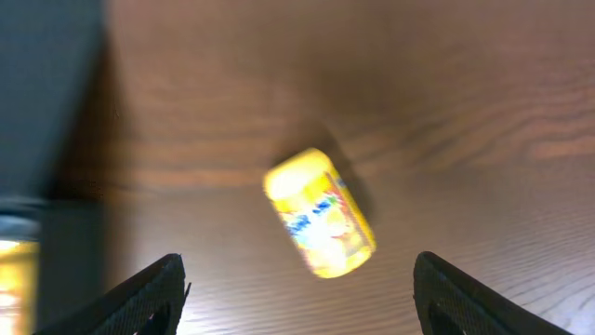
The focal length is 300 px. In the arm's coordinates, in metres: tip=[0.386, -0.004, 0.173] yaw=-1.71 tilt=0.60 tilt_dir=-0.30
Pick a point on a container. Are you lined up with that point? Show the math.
Container: pixel (307, 192)
Where the gripper would land, going straight down: (272, 236)
Error right in the image ≈ 0.022 m
Error up in the image ≈ 0.035 m
Image right, in the arm's axes = (cos(yaw), sin(yaw)) = (cos(-1.71), sin(-1.71)) = (-0.139, -0.990)
Image up, in the arm's axes = (-sin(yaw), cos(yaw)) = (0.990, -0.139)
Move = error right × image right + error up × image up = 0.022 × (-0.139, -0.990) + 0.035 × (0.990, -0.139) = (0.032, -0.027) m
Target = tip + move = (0.386, -0.004) + (0.032, -0.027) = (0.418, -0.031) m
Length of the move = √(0.032² + (-0.027)²) = 0.042 m
Lined up (within 0.02 m)? 0.042 ≥ 0.02, so no
